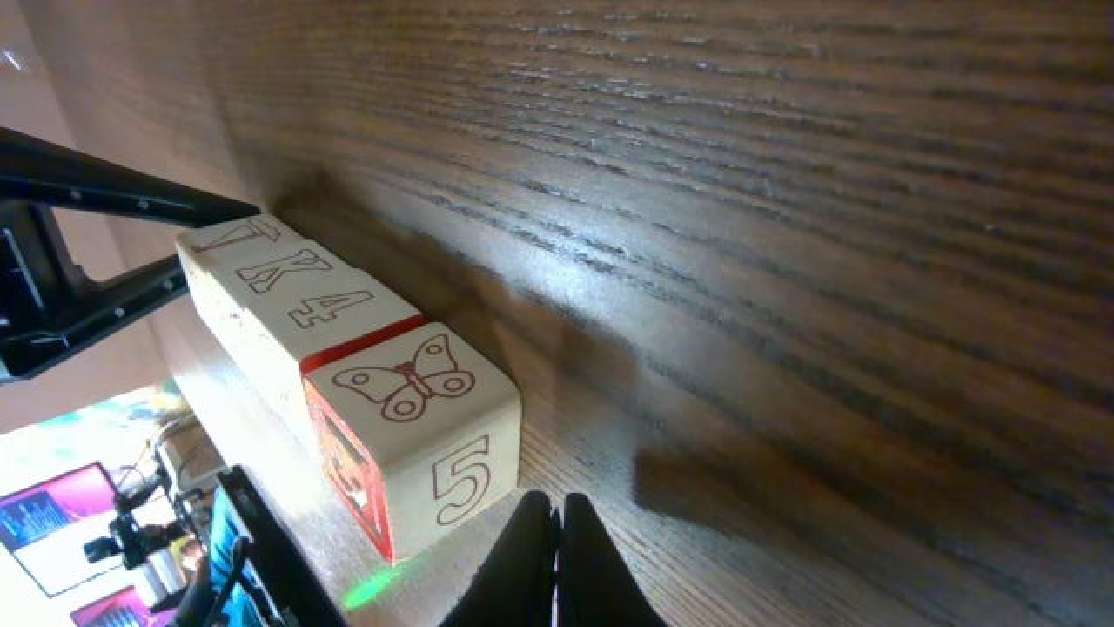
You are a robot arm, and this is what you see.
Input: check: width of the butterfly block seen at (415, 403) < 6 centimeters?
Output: yes
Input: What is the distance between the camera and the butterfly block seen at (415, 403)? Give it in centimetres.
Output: 10.1 centimeters
